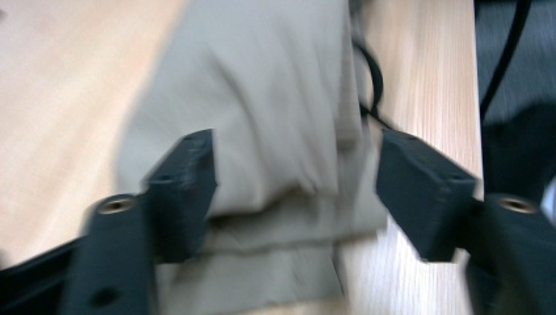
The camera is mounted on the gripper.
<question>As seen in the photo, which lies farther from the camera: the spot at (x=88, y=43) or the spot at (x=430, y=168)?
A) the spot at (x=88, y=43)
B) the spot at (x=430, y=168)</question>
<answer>A)</answer>
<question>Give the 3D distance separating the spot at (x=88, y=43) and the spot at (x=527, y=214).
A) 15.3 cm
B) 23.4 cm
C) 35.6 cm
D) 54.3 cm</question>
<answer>C)</answer>
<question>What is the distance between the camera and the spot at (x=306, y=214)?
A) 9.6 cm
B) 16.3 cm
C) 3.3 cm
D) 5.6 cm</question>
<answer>B)</answer>
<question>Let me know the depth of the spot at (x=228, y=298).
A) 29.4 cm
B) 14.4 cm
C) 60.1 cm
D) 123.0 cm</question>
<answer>B)</answer>
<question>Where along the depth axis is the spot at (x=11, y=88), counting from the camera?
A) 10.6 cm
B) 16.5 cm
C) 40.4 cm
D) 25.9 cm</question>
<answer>D)</answer>
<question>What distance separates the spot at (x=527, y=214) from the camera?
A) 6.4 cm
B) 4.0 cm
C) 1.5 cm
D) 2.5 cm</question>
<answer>A)</answer>
